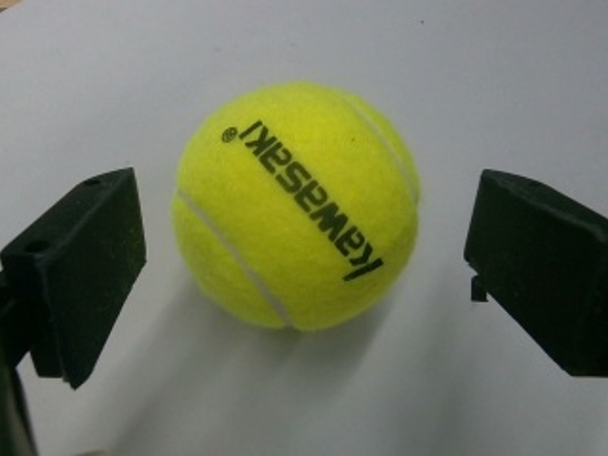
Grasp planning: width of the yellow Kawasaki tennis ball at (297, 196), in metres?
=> 0.058 metres
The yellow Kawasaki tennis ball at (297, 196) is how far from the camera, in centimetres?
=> 8.5 centimetres
